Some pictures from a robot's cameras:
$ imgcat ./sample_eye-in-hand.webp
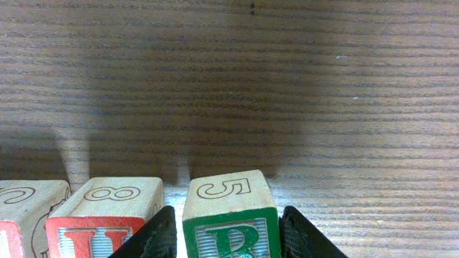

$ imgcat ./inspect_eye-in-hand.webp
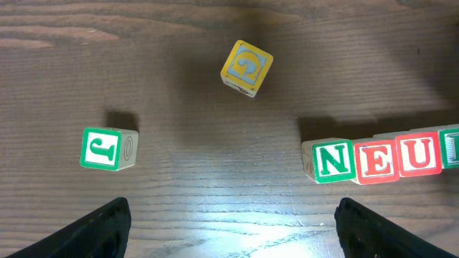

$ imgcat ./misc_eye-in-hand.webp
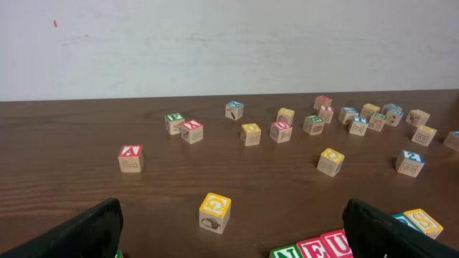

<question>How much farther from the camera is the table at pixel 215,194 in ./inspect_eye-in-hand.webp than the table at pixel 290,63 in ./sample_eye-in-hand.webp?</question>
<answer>0.099 m.</answer>
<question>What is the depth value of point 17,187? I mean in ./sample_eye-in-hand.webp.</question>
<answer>Approx. 0.099 m.</answer>
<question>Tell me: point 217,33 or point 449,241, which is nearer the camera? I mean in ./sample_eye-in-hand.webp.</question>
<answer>Point 217,33.</answer>
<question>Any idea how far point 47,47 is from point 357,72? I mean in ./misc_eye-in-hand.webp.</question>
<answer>Approx. 0.803 m.</answer>
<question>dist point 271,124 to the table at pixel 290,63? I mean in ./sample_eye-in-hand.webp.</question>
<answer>Approx. 0.025 m.</answer>
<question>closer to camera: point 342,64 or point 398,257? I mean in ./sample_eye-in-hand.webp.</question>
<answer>Point 342,64.</answer>
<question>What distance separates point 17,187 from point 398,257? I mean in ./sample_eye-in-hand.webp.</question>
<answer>Approx. 0.167 m.</answer>
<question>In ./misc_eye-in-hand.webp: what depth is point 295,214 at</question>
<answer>Approx. 0.306 m.</answer>
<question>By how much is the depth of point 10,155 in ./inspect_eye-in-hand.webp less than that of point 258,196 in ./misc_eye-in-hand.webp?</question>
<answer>0.120 m.</answer>
